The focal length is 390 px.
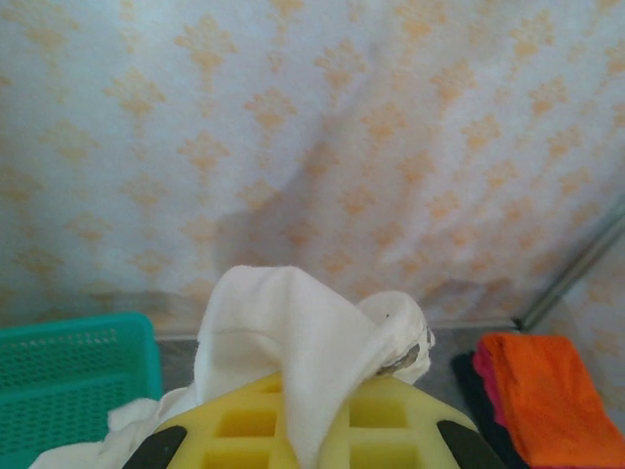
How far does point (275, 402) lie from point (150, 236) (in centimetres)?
50.0

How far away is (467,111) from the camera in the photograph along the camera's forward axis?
0.487 metres

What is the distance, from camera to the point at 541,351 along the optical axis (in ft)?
2.070

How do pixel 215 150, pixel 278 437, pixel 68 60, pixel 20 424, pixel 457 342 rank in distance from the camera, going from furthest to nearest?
pixel 457 342 → pixel 20 424 → pixel 215 150 → pixel 68 60 → pixel 278 437

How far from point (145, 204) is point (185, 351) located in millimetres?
274

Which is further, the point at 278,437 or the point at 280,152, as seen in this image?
the point at 280,152

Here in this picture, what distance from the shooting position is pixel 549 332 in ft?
2.678

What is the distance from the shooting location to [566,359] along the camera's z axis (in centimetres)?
62.6

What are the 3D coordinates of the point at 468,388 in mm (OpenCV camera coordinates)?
(281, 267, 667)

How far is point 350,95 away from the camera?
1.454ft

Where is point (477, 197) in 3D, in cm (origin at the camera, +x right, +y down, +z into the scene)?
(26.2, -5.8, 59.1)

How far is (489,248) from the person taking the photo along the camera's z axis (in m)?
0.683

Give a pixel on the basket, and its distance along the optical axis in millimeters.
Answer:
(68, 381), 554 millimeters

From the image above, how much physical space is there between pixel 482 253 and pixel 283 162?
419 millimetres

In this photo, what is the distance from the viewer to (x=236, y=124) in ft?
1.445

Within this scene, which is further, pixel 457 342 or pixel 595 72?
pixel 457 342

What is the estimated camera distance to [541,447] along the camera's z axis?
1.756ft

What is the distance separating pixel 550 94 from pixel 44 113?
597 millimetres
